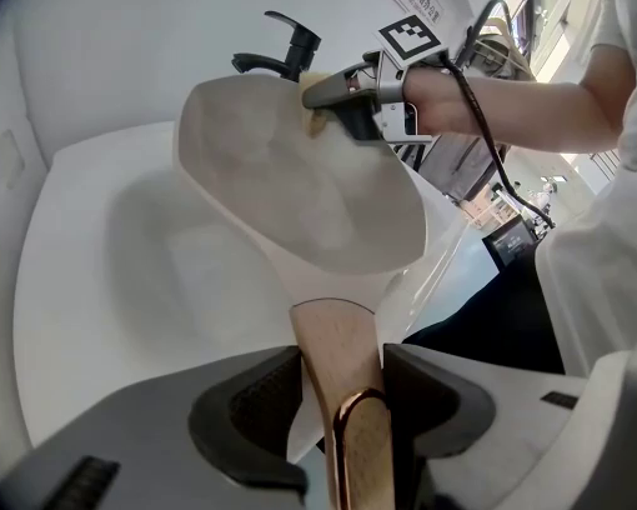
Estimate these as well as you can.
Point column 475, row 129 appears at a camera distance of 0.138 m.
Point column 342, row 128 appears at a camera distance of 0.259 m.
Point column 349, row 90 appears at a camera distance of 0.181 m.
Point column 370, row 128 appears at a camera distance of 0.225 m.
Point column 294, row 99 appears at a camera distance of 0.238 m.
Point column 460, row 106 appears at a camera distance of 0.132 m.
